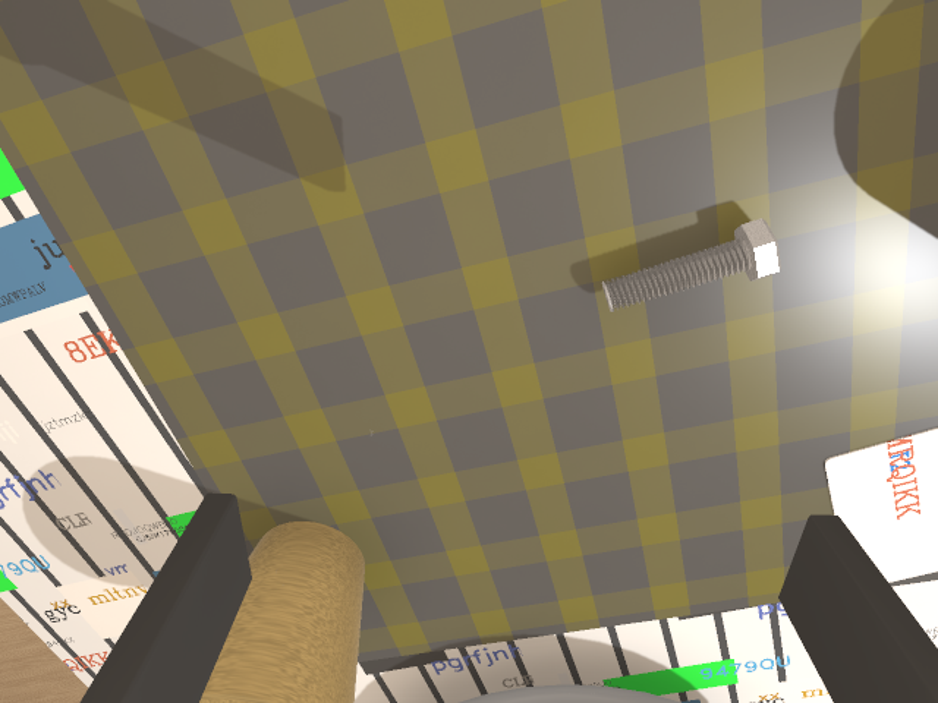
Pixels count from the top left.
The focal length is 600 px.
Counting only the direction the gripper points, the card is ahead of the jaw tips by 12.5 cm.
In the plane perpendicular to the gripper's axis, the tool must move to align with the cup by 7.8 cm left and 11.4 cm down.
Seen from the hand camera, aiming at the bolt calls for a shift up.
